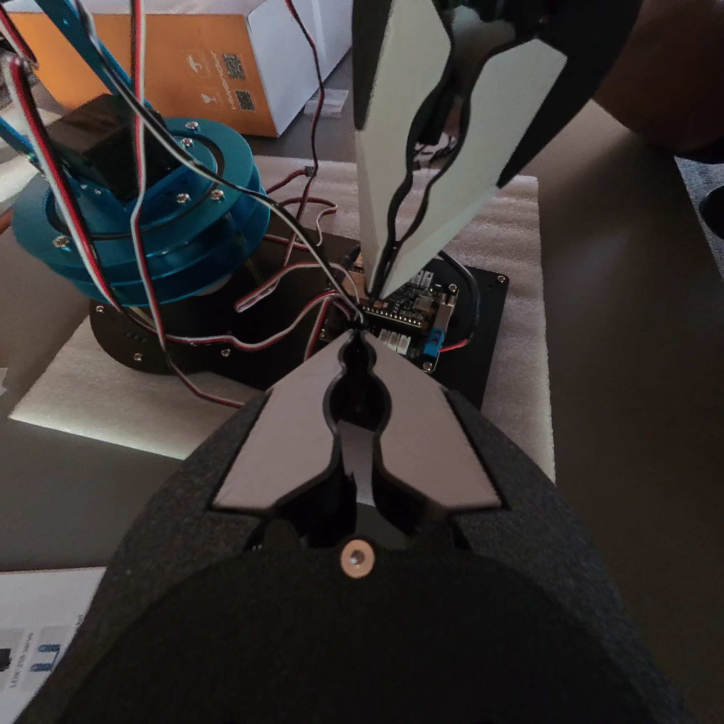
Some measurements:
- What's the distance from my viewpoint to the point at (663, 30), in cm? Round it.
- Depth: 20 cm.
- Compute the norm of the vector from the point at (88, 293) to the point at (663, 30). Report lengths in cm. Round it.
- Around 39 cm, point to point.
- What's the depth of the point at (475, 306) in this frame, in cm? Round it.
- About 17 cm.
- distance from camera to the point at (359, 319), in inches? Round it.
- I'd say 6 in.
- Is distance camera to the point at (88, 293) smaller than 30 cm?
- yes
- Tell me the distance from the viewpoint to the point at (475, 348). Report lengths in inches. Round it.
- I'd say 7 in.
